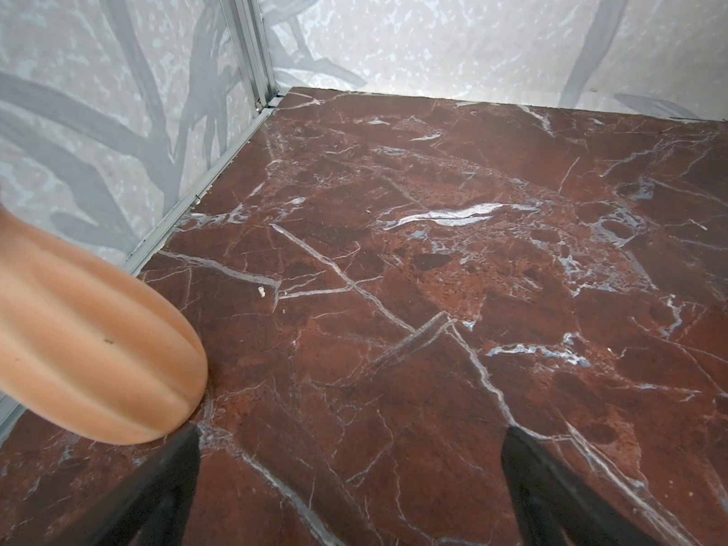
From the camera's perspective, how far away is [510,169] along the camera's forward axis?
283 millimetres

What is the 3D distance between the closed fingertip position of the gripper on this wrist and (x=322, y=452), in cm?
6.9

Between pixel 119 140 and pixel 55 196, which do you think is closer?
pixel 55 196

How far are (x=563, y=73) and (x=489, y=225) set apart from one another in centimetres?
23.7

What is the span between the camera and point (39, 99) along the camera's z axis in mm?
209

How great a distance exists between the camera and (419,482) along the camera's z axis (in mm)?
146

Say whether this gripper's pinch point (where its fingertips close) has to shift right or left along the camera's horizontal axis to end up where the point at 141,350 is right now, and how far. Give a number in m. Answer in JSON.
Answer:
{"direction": "left", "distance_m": 0.082}

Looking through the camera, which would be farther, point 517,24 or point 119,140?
point 517,24

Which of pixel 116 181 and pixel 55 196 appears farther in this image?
pixel 116 181

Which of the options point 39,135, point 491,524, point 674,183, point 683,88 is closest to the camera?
point 491,524

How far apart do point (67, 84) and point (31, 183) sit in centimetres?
7.6

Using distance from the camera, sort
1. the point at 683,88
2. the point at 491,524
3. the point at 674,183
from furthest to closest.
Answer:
the point at 683,88 > the point at 674,183 > the point at 491,524

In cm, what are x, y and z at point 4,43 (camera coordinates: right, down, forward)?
(-23.4, -14.0, 18.8)

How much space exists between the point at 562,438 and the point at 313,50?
0.448 metres

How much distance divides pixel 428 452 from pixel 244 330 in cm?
12.5

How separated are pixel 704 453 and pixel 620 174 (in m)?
0.211

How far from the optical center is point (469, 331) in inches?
7.51

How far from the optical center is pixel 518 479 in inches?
3.45

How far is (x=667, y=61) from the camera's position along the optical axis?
32.1cm

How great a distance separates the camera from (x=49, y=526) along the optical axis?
0.135m

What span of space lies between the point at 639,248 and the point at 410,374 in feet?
0.621

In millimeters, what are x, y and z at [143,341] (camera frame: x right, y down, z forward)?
(-87, 25, 116)

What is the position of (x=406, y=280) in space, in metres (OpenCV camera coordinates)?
(0.029, 0.005, 0.213)

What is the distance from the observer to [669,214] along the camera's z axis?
0.805ft

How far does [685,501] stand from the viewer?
0.466 ft

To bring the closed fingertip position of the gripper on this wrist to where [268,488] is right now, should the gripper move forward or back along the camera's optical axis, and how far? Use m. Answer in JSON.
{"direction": "forward", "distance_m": 0.050}

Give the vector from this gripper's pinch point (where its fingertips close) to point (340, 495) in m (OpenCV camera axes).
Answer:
(-0.006, 0.046, 0.048)
